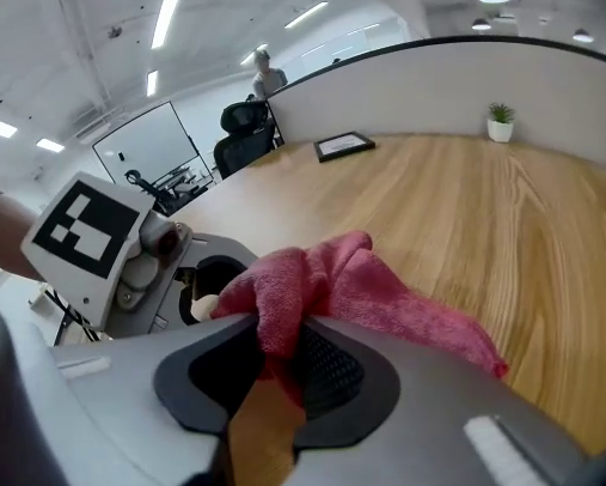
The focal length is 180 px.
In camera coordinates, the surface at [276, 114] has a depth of 71.2 cm.
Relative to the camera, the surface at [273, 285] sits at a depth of 10.2 cm.
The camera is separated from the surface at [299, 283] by 10.8 cm.
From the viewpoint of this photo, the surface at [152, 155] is 171.4 cm away.
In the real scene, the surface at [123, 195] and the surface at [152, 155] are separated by 269.2 cm, point to point.
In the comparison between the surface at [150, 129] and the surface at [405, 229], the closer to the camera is the surface at [405, 229].
